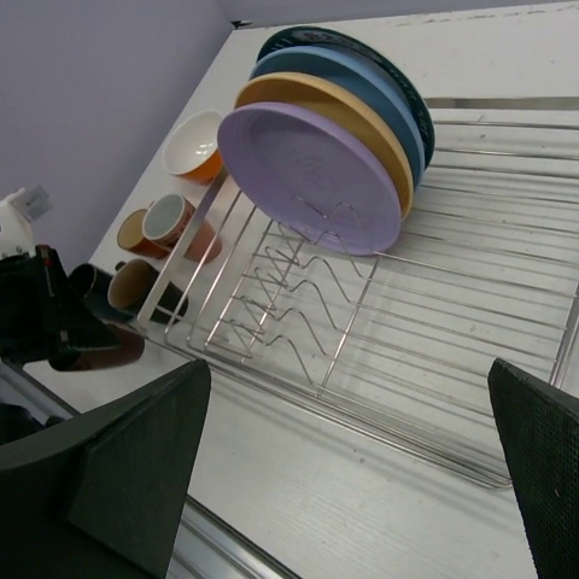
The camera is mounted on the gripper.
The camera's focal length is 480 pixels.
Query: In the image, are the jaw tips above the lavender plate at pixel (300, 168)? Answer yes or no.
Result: no
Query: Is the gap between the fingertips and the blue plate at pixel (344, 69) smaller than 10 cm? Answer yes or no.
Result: no
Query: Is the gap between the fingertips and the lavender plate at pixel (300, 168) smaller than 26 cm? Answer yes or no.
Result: no
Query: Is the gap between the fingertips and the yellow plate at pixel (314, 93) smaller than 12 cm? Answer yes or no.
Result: no
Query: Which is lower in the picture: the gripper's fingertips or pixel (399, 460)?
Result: pixel (399, 460)
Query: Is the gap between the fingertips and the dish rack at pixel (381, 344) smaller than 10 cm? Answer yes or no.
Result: no
